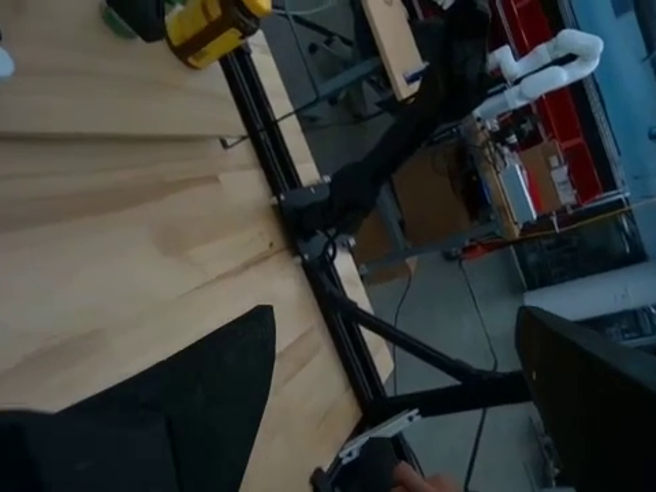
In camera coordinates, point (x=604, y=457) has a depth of 0.07 meters.
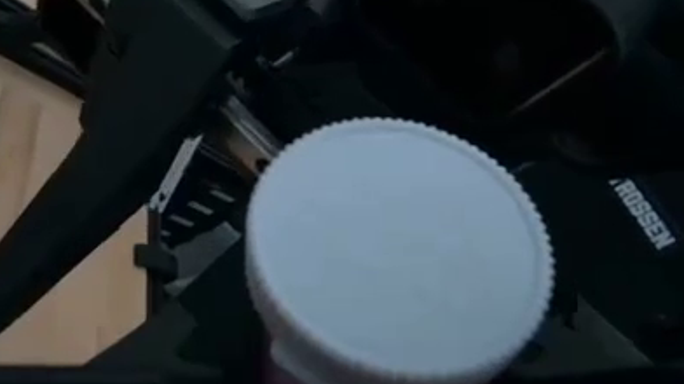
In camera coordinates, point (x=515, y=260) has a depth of 0.07 meters.
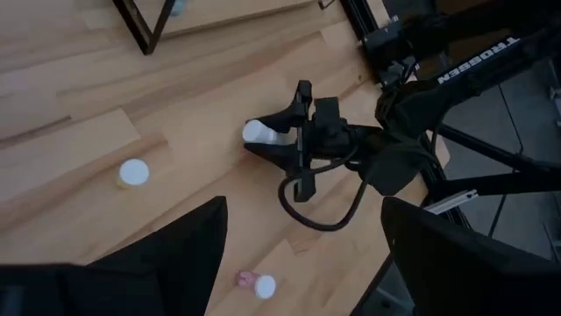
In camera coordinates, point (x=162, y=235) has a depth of 0.07 meters.
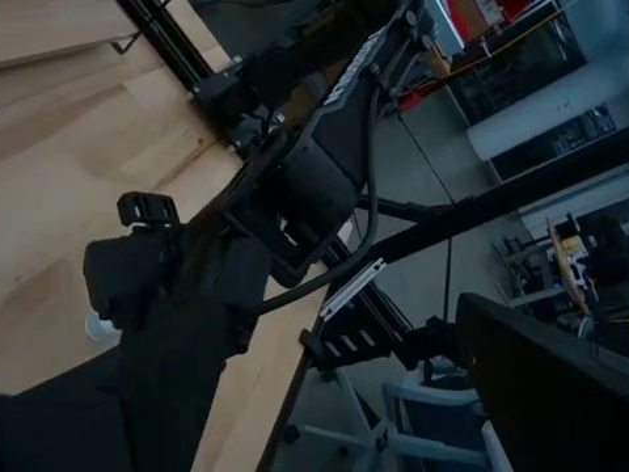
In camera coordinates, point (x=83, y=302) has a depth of 0.43 meters.
